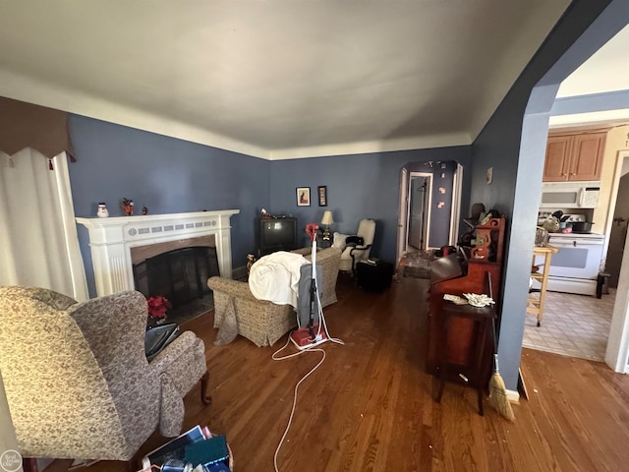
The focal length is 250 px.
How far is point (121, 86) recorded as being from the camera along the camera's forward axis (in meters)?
2.21

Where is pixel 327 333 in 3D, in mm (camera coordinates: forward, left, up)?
(2648, -141, -1038)

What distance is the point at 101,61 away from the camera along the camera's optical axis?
1.83 meters

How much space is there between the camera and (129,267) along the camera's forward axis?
2.76 meters

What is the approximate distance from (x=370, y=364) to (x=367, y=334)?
0.48 meters

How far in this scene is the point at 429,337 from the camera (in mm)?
2008

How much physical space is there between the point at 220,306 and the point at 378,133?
329 cm

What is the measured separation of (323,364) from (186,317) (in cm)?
192

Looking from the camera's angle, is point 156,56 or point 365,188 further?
point 365,188

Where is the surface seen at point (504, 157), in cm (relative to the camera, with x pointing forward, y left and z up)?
(197, -150, 62)

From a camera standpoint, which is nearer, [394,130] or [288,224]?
[394,130]

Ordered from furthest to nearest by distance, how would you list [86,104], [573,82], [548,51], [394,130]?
[394,130]
[86,104]
[573,82]
[548,51]

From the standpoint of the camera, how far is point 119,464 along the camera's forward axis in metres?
1.40

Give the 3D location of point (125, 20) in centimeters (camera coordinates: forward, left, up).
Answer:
(140, 106, 121)

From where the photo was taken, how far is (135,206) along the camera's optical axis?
289 cm

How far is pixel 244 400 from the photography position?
1.81 meters

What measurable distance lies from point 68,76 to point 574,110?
3890mm

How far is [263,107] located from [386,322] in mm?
2822

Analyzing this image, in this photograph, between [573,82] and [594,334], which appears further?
[594,334]

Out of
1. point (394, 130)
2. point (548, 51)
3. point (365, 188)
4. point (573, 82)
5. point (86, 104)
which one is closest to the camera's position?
point (548, 51)

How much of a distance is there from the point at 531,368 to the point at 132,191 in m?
4.32

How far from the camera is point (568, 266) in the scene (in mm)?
3633

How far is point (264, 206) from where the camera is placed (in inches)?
207
